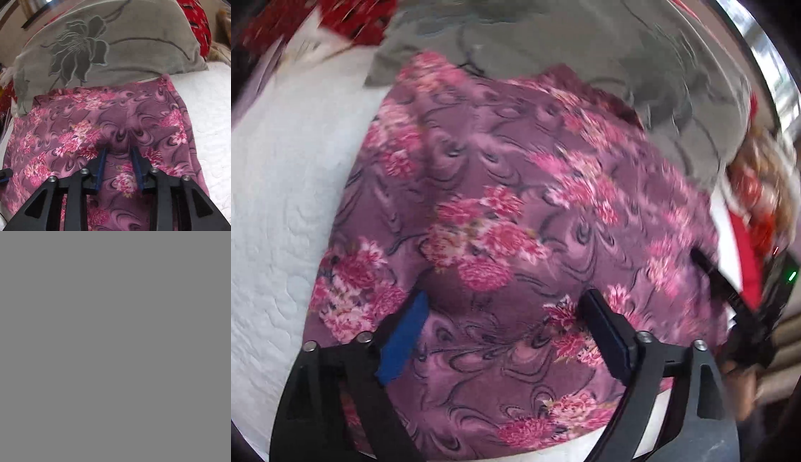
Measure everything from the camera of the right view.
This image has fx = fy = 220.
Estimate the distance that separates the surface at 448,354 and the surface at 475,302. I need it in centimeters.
3.1
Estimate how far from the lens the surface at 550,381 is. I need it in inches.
3.5
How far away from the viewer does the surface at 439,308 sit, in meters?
0.096
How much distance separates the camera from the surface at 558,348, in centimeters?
9.7
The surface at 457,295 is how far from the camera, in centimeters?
9.6
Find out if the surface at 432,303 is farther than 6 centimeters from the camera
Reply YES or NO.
YES
